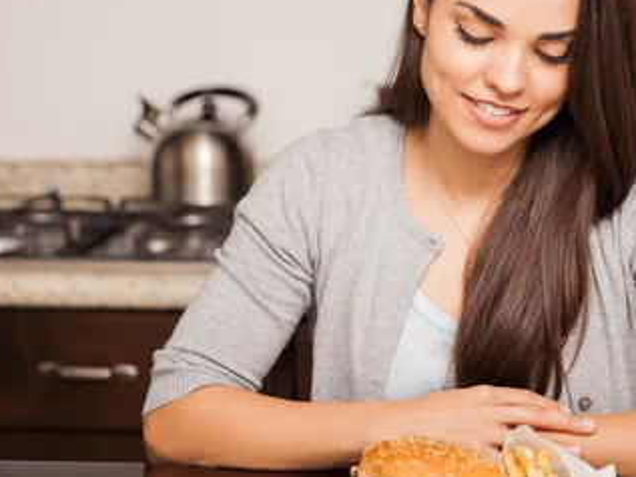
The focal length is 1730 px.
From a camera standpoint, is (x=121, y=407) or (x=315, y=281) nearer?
(x=315, y=281)

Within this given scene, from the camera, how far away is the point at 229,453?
5.75 feet

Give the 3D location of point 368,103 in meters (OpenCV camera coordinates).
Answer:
(0.10, -0.26, 3.37)

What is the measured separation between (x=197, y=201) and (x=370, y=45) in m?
0.49

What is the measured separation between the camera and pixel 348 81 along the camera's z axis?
3.36 meters

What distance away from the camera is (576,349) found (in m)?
1.93

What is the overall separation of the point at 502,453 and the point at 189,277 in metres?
1.29

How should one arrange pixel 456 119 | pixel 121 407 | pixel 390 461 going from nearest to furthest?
pixel 390 461 → pixel 456 119 → pixel 121 407

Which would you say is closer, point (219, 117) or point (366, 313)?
point (366, 313)

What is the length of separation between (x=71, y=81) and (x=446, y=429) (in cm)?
192

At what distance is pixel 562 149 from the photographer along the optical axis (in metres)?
1.95

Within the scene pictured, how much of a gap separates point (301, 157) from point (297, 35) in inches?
54.3

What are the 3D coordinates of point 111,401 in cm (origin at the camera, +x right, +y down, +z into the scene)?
(-34, 27, 285)

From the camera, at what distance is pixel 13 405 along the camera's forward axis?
2.88m

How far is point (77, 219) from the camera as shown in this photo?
3.19 m

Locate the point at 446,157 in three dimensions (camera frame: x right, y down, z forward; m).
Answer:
(0.15, -0.09, 2.01)

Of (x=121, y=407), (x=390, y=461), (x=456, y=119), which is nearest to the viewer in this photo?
(x=390, y=461)

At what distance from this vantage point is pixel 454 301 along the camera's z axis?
1972 mm

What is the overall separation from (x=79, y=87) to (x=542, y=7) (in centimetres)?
182

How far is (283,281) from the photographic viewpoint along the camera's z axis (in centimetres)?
196

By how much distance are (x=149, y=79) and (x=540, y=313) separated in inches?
65.6

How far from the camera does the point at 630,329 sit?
6.42 ft

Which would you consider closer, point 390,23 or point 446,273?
point 446,273
